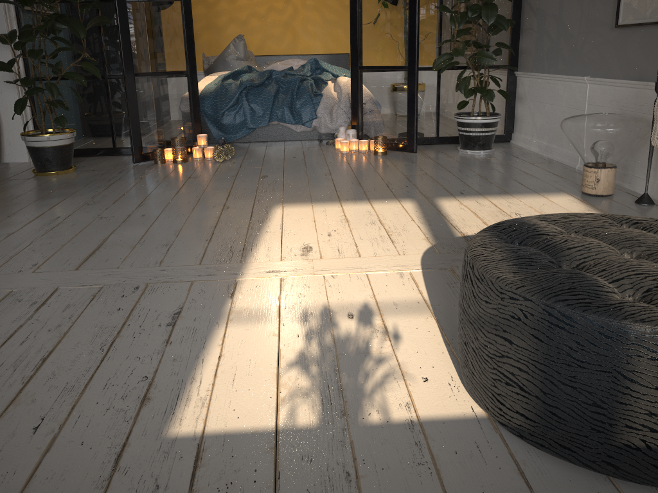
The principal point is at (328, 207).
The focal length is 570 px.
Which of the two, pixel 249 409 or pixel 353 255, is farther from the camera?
pixel 353 255

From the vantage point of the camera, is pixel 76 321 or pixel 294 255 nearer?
pixel 76 321

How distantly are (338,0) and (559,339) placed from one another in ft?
21.8

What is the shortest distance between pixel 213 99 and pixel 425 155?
6.52 feet

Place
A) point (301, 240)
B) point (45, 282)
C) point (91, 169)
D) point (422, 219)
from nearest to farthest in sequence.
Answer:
point (45, 282) < point (301, 240) < point (422, 219) < point (91, 169)

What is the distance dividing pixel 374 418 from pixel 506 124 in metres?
4.06

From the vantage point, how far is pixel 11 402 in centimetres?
136

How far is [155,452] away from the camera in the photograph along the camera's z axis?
3.82ft

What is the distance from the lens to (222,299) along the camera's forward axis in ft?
6.20

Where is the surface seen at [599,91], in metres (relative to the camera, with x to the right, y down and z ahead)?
(1.67, -0.72, 3.51)

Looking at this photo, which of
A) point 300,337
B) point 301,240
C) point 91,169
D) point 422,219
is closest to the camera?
point 300,337

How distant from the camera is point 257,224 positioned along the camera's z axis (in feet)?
8.92

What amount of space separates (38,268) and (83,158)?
8.62 feet

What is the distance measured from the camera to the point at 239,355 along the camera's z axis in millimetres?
1537

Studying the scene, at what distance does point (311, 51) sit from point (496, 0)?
3021mm

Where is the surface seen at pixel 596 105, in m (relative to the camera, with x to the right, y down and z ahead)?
(1.67, -0.64, 3.56)

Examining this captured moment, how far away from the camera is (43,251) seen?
7.89ft

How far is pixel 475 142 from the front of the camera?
4.38 meters

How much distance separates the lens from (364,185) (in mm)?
3446

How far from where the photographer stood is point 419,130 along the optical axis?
484 centimetres

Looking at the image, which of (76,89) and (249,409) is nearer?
(249,409)

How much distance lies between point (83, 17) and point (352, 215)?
8.87 feet

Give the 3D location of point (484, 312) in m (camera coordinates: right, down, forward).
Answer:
(0.32, 0.22, 1.18)
